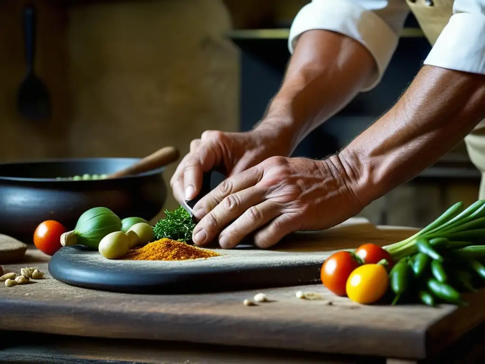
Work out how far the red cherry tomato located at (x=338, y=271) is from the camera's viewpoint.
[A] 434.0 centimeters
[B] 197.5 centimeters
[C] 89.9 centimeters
C
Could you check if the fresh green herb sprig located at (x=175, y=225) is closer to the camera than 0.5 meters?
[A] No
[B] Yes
A
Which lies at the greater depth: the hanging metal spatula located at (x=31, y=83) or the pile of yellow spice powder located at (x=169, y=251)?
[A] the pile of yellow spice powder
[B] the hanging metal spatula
B
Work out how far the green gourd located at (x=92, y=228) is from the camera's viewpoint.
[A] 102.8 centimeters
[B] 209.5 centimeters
A
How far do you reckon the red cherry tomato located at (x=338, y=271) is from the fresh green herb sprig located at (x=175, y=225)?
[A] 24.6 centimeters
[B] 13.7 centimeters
A
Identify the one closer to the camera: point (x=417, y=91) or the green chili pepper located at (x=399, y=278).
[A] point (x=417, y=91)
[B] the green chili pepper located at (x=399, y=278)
B
